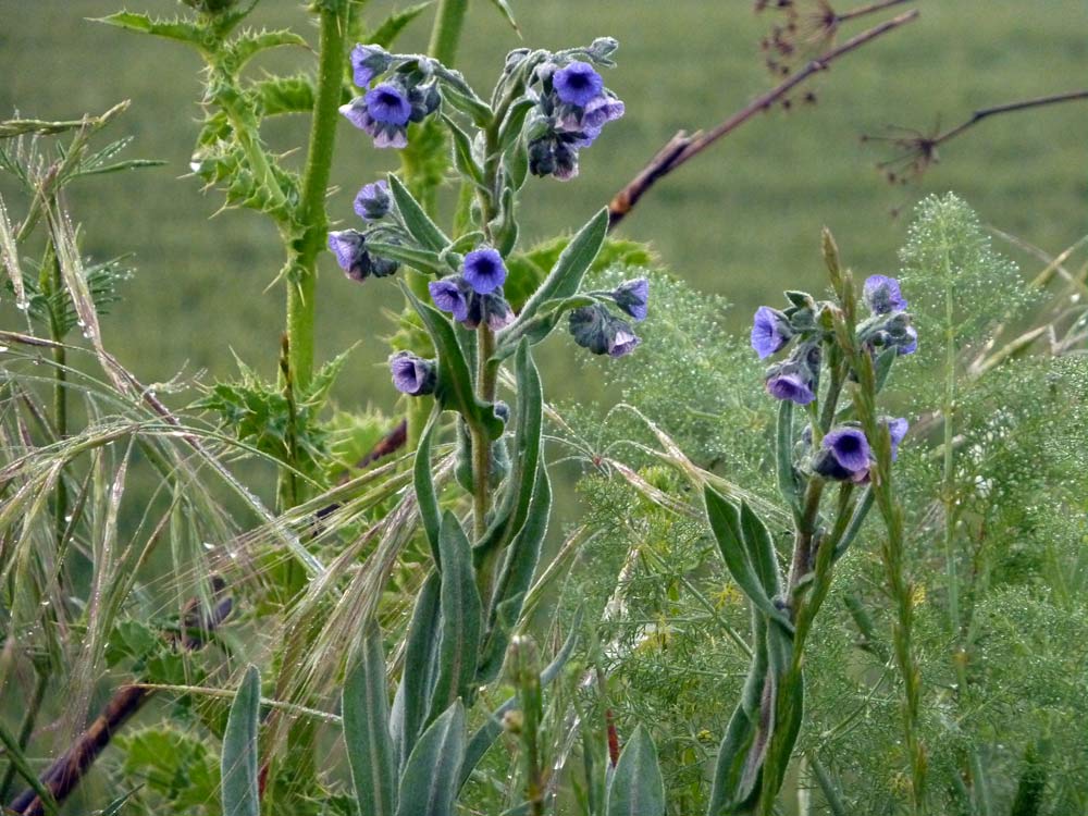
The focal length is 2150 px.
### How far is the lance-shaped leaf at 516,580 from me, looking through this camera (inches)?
roughly 34.5 inches

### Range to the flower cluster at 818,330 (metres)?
roughly 0.848 metres

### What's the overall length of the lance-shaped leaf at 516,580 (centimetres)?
roughly 9.0 centimetres

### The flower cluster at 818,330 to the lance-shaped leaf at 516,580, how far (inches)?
roughly 6.3 inches

